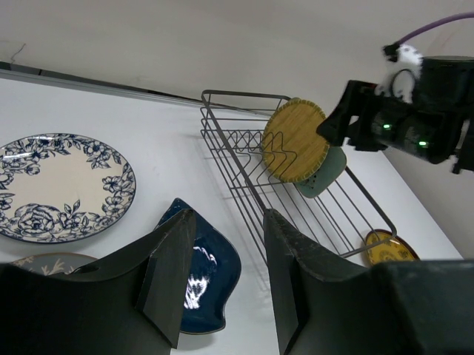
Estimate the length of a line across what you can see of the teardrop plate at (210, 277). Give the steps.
Actual size ~ 15.3 cm
Opposite edges: (206, 333), (219, 232)
Apparent size = sqrt((219 - 206)**2 + (333 - 232)**2) = 102 px
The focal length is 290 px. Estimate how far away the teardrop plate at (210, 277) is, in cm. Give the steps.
Depth = focal length * actual size / apparent size = 290 * 15.3 / 102 = 43.5 cm
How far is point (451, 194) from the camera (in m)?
0.80
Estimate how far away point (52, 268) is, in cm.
36.8
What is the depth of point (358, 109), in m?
0.42
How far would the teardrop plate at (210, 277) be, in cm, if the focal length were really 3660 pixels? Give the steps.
Depth = focal length * actual size / apparent size = 3660 * 15.3 / 102 = 549.0 cm
